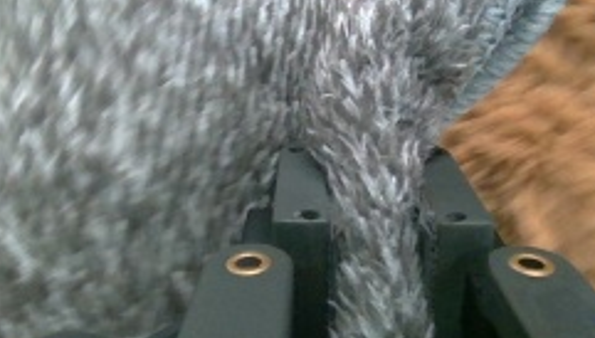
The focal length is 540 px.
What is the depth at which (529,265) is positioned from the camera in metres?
0.075

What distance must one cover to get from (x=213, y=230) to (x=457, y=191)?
5.7cm

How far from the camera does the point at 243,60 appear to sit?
11.8 cm

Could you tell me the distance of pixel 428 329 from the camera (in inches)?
3.22

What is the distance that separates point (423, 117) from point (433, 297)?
0.112 ft

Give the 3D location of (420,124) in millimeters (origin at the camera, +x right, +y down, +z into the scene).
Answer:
(23, -8, 99)

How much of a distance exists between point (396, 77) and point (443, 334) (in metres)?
0.045

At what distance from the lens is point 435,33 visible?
10.0 centimetres

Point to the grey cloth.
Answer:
(109, 119)

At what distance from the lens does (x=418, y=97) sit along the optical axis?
10.0 cm

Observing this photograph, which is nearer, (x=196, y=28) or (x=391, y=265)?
(x=391, y=265)

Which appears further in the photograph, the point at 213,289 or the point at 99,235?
the point at 99,235

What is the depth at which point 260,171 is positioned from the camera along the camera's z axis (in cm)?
12.4

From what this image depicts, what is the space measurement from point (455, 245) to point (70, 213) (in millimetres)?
89

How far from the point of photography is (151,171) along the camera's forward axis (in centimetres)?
12.8

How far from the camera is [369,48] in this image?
0.323 feet

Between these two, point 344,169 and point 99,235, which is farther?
point 99,235

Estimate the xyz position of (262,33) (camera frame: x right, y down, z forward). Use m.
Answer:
(-0.007, -0.029, 0.115)
